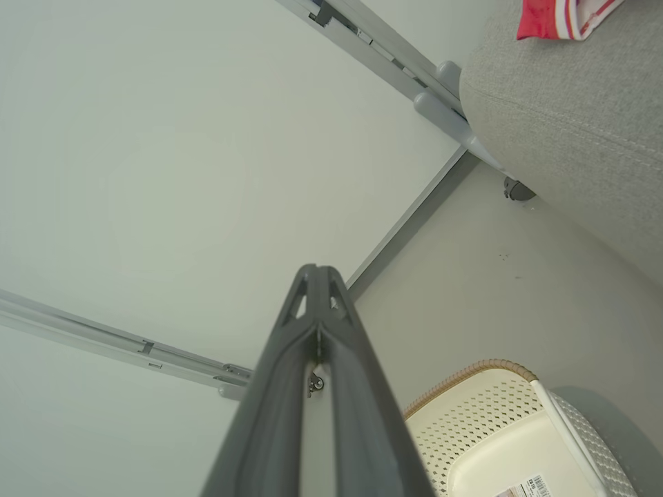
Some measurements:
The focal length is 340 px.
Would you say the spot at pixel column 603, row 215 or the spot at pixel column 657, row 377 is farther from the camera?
spot at pixel column 657, row 377

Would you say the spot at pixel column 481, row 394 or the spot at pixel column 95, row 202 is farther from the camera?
spot at pixel column 95, row 202

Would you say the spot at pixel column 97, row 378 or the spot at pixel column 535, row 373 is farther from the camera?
spot at pixel column 97, row 378

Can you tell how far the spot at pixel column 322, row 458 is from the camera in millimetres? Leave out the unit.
863

